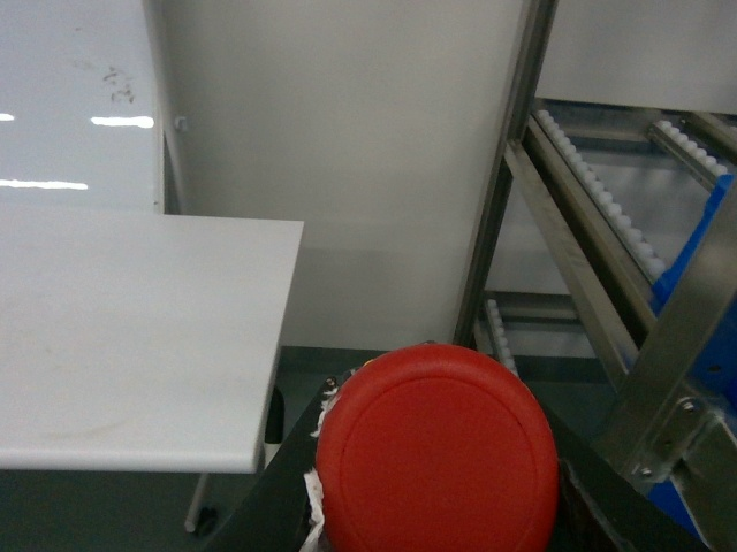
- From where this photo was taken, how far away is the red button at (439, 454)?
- 6.7 cm
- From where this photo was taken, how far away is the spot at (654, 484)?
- 50.3 cm
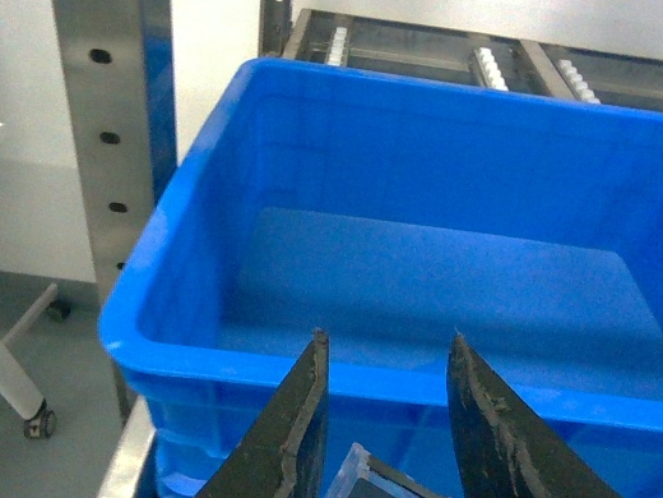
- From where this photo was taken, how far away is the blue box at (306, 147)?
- 48.5 cm
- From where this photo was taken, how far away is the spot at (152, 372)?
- 19.9 cm
